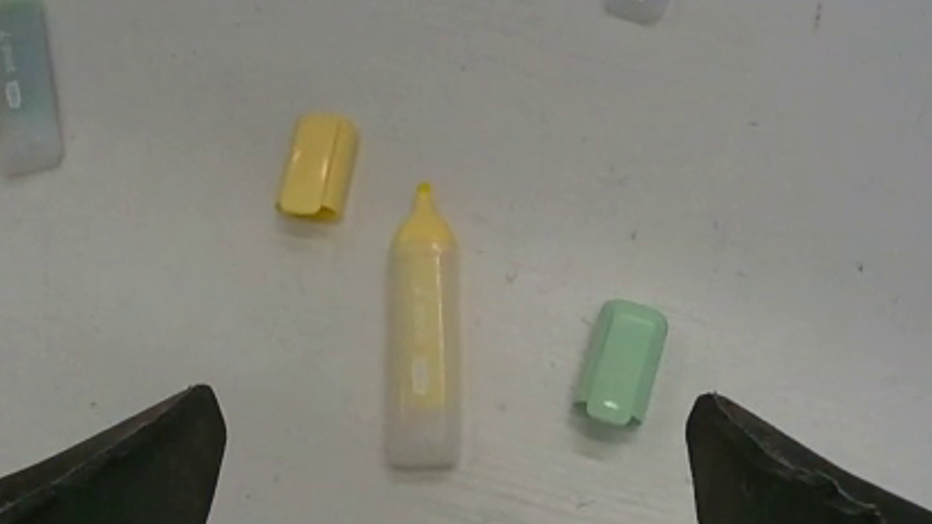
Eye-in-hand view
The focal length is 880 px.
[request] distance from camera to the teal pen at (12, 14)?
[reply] roughly 0.348 meters
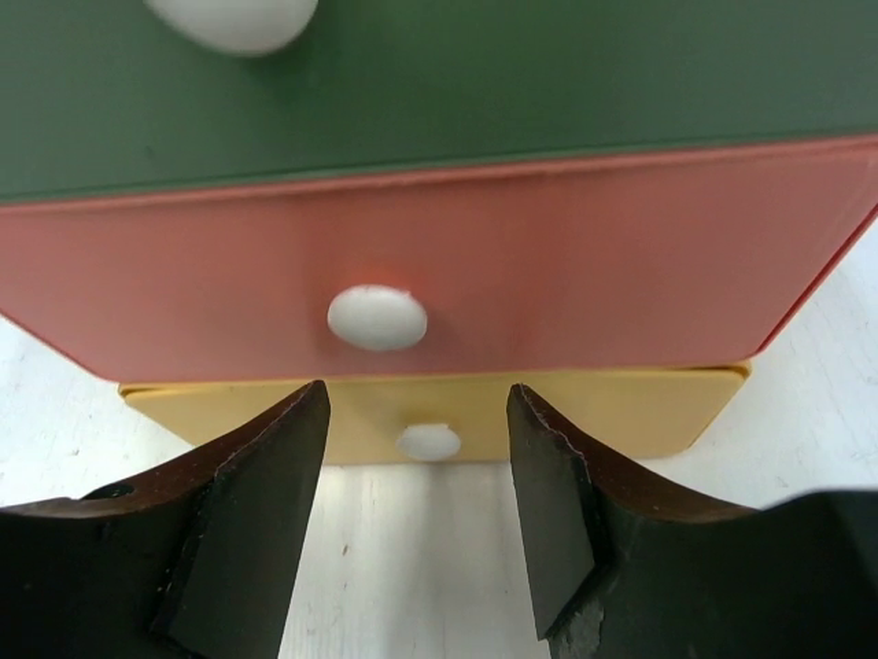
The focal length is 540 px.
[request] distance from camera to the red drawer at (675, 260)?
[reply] roughly 0.101 meters
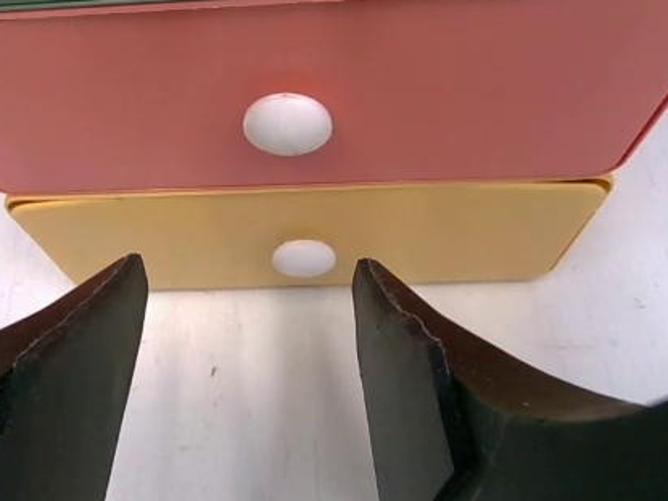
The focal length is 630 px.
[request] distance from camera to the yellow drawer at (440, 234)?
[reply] roughly 0.203 meters
